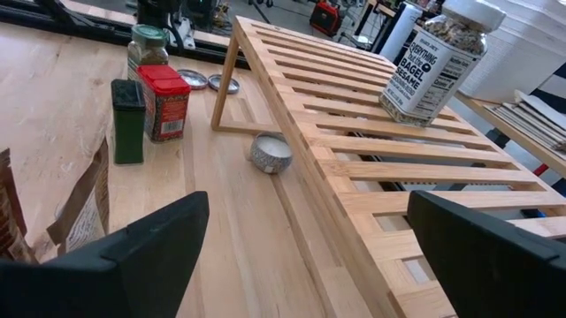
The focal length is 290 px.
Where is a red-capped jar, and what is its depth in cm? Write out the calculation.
Location: (165, 87)
Edges: (161, 65), (171, 140)
Size in the image = √((171 − 161)² + (140 − 65)²) = 76 px
Actual size ≈ 9.7 cm
Depth = focal length × actual size ÷ size in the image = 290 × 9.7 ÷ 76 = 37.0 cm
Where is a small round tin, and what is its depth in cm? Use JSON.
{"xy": [201, 83], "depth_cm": 53.6}
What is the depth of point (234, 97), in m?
0.547
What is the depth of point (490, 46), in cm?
93.1
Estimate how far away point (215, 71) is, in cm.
60.3
